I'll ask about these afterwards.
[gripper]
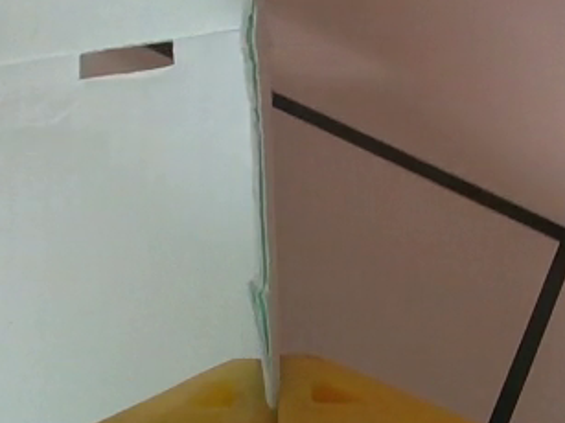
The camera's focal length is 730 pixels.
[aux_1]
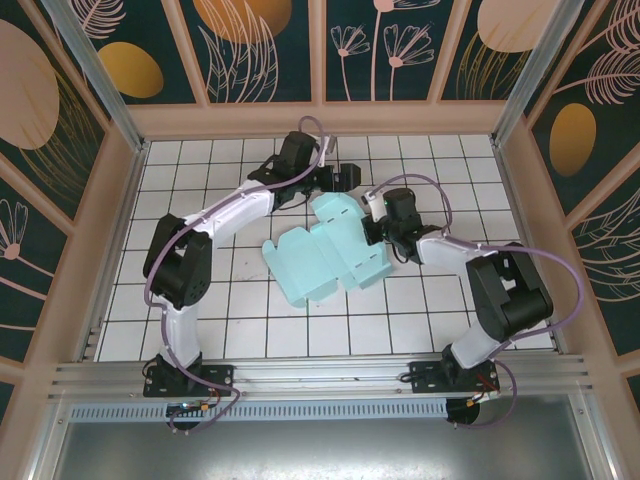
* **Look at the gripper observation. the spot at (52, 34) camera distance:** 137 millimetres
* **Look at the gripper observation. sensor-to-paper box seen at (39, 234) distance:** 132 millimetres
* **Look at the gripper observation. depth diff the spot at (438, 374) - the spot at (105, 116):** 35 millimetres
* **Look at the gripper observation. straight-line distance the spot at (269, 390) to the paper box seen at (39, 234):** 68 millimetres
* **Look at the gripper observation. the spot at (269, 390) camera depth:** 82 millimetres
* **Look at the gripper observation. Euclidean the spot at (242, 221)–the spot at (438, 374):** 68 millimetres
